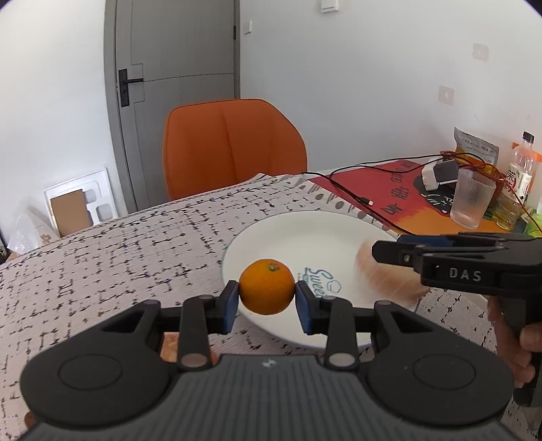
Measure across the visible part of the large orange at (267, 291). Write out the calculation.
Physical span: about 3.4 cm
Edge pixels: (265, 259), (269, 314)
Apparent span = sqrt((269 - 265)^2 + (314 - 259)^2) = 55 px
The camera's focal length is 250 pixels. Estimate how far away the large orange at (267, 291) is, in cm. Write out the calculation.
Depth = focal length * physical span / apparent span = 250 * 3.4 / 55 = 15.5 cm
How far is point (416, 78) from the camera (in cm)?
62.2
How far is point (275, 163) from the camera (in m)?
0.811
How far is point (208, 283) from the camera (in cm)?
26.9
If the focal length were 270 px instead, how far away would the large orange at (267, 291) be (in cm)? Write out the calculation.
Depth = focal length * physical span / apparent span = 270 * 3.4 / 55 = 16.7 cm
